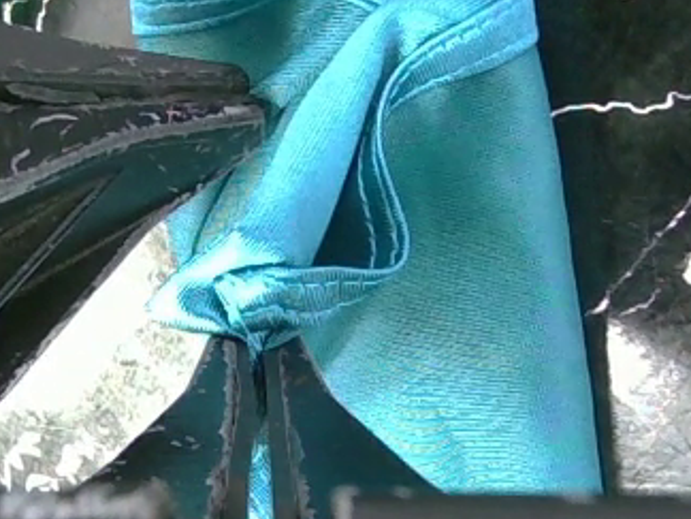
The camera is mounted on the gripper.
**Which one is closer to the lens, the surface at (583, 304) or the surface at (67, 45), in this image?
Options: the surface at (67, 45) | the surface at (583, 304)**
the surface at (67, 45)

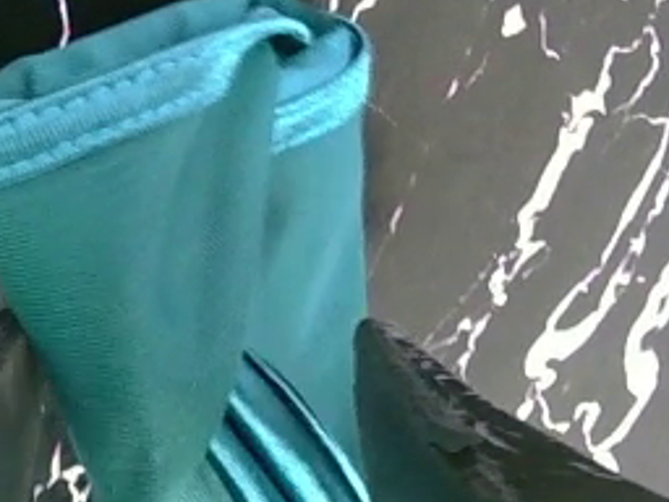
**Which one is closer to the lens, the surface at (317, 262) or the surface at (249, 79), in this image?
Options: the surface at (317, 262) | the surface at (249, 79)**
the surface at (249, 79)

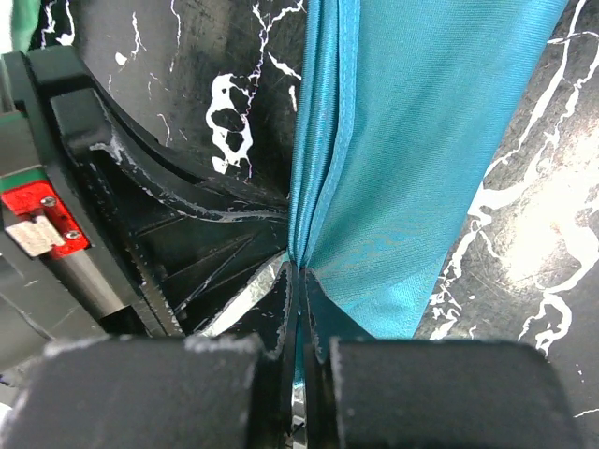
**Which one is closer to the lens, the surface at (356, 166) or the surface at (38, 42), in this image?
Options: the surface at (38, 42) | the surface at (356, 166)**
the surface at (356, 166)

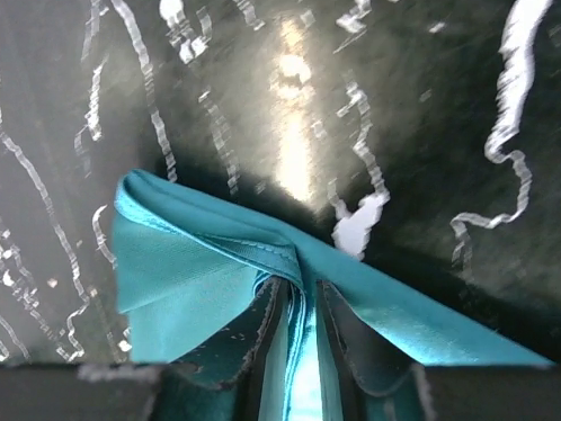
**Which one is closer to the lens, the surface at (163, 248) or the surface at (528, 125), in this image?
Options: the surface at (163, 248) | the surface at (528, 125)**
the surface at (528, 125)

